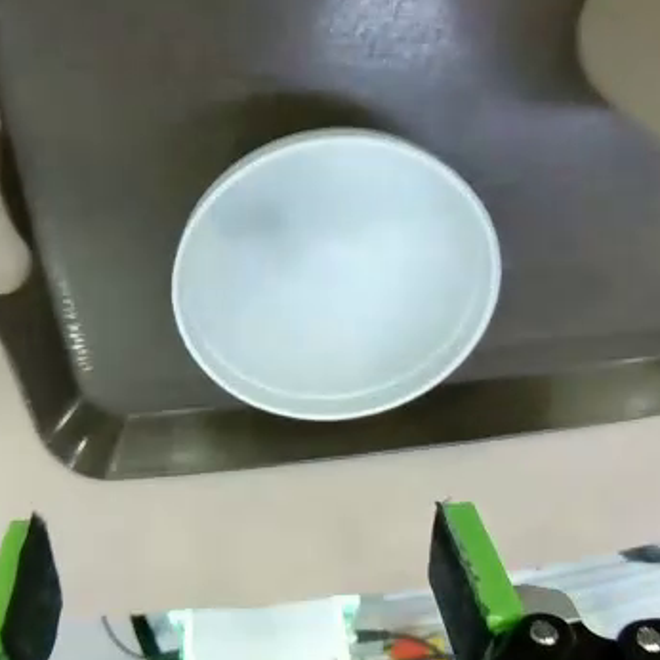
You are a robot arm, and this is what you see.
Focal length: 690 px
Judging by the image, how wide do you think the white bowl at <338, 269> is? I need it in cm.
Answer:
Approx. 11.3 cm
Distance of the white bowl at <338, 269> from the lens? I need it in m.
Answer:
Approx. 0.266 m
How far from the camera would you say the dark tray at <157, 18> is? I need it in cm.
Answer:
Approx. 23.2 cm
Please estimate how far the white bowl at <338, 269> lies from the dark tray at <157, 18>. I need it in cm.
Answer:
Approx. 11.8 cm
